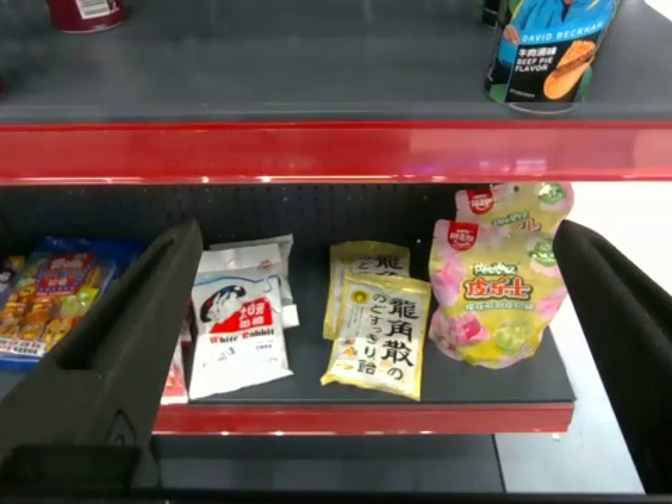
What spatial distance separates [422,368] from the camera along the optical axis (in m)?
0.636

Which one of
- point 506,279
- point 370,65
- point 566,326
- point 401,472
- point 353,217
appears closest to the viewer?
point 370,65

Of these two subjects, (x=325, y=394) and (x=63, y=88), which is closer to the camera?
(x=63, y=88)

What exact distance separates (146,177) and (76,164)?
0.048 metres

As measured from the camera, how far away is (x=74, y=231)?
795 mm

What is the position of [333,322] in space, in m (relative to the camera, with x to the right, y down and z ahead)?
(-0.002, 0.105, 0.676)

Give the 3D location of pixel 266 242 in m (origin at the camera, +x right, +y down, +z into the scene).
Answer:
(-0.113, -0.014, 0.763)

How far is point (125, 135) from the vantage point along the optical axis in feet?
1.005

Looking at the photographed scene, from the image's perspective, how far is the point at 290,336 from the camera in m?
0.677

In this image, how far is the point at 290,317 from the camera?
0.677 meters

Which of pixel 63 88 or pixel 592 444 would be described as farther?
pixel 592 444

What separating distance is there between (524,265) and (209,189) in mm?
493

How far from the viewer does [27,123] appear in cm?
31.1

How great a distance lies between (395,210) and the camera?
76.3 centimetres

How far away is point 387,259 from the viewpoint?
2.490ft

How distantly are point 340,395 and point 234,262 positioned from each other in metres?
0.258

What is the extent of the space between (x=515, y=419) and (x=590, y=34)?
1.633 feet

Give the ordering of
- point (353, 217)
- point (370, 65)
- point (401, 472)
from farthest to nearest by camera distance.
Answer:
point (401, 472) > point (353, 217) > point (370, 65)

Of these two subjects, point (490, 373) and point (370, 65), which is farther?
point (490, 373)

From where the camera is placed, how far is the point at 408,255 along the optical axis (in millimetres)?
769

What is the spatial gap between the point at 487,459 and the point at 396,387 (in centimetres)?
47.0

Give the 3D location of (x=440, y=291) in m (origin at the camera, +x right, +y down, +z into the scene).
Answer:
(0.136, 0.052, 0.594)

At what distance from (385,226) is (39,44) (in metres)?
0.527
